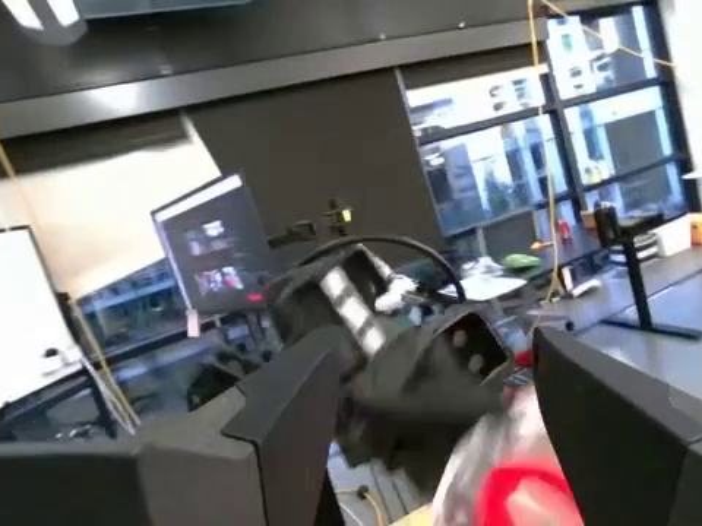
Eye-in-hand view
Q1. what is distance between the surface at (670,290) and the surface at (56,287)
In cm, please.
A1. Approximately 458.4 centimetres

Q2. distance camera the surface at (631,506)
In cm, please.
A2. Approximately 6.5 centimetres

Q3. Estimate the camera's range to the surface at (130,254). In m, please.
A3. Approximately 3.336 metres

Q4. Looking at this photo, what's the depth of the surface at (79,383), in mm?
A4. Approximately 3103 millimetres

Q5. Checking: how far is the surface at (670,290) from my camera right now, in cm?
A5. Approximately 370.7 centimetres

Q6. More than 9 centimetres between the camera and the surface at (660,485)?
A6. Nope

